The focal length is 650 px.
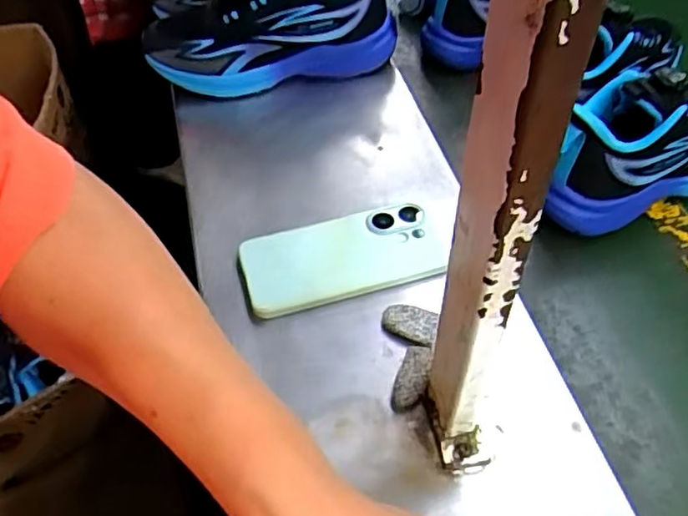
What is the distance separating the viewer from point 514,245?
10.85 inches

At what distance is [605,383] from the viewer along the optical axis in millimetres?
471

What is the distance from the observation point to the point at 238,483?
0.217 m

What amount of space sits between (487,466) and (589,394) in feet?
0.344

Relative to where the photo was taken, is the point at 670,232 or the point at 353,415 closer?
the point at 353,415

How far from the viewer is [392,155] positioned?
2.010 ft

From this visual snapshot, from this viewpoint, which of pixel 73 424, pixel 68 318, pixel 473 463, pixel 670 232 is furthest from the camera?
pixel 73 424

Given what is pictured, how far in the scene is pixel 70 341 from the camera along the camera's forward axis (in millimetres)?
244

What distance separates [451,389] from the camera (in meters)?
0.389

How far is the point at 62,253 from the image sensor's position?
0.239 meters

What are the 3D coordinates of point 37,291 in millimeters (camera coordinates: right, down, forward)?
(-112, 12, 237)

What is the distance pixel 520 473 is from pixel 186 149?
1.442ft

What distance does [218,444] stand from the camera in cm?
22.2

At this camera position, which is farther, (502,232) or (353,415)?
(353,415)

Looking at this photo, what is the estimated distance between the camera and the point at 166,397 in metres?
0.228

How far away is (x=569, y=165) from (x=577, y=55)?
32.6cm

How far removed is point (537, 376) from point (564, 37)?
0.292 m

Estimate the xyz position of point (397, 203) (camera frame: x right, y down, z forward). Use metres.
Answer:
(0.046, -0.047, 0.555)

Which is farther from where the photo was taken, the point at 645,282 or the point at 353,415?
the point at 645,282

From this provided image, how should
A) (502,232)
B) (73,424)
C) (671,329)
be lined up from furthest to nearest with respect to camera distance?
(73,424) > (671,329) > (502,232)

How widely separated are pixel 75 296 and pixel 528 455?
30.8cm

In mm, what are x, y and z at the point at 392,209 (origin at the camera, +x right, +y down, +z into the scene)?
(41, -41, 549)
